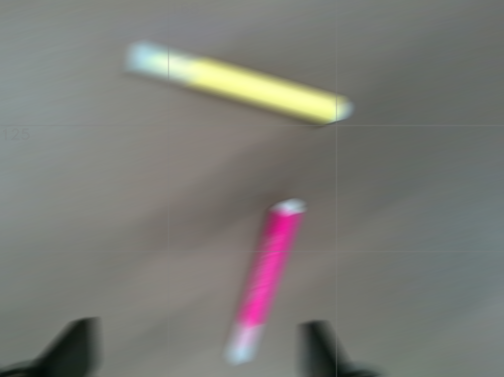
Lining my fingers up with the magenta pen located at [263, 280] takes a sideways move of 4.0 cm right.
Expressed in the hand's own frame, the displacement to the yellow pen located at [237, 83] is 1.8 cm right, 12.3 cm up and 6.0 cm forward.
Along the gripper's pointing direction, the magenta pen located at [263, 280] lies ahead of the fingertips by 9.5 cm.
